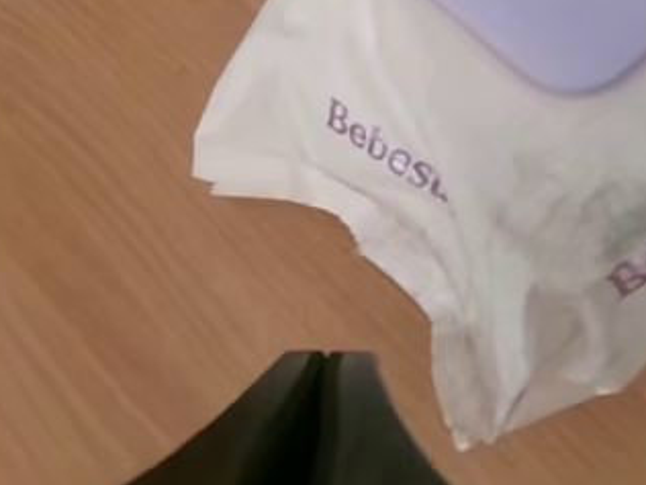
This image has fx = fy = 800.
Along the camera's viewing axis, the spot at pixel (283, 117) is 0.201 m out.
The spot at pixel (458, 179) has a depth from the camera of 0.166 m.
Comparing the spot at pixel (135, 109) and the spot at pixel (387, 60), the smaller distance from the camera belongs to the spot at pixel (387, 60).
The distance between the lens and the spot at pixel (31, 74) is 0.299 m.
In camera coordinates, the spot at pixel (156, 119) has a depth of 0.275 m.
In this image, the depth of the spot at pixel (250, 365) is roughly 0.244 m.
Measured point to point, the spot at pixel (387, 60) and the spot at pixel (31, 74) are 0.174 m apart.
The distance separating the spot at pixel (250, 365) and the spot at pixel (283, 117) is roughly 0.081 m.
